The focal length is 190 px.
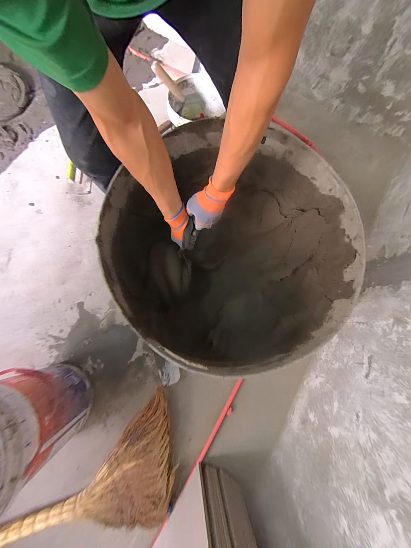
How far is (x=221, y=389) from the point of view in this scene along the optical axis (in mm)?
734

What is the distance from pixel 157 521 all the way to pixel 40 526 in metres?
0.34

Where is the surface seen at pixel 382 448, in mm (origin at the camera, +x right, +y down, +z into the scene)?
(372, 366, 410)

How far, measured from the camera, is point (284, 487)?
0.57m

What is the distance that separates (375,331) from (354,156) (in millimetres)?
955

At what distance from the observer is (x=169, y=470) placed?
64.0cm

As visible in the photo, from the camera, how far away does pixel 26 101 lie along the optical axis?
0.95 m

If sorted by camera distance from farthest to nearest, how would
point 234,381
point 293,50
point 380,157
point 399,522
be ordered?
point 380,157 > point 234,381 > point 399,522 > point 293,50

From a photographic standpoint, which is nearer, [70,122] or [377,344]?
[70,122]

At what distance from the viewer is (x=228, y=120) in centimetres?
31.4

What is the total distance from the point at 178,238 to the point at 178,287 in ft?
0.56

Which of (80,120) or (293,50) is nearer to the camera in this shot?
(293,50)

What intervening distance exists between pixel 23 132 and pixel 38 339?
0.98 metres

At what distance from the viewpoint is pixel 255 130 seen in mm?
293

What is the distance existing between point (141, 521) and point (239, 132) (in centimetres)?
105.7

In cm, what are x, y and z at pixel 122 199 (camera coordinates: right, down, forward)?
(-19.8, -17.7, 46.5)

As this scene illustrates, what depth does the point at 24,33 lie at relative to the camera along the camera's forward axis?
0.18 metres

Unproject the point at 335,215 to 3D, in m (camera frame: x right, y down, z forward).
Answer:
(0.332, -0.149, 0.498)

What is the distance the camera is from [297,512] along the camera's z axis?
1.626ft

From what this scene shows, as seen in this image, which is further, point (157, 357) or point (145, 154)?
point (157, 357)

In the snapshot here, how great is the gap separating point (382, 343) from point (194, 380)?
61.1 centimetres

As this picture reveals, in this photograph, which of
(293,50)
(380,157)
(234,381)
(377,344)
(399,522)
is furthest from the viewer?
(380,157)

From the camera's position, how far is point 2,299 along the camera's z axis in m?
0.77
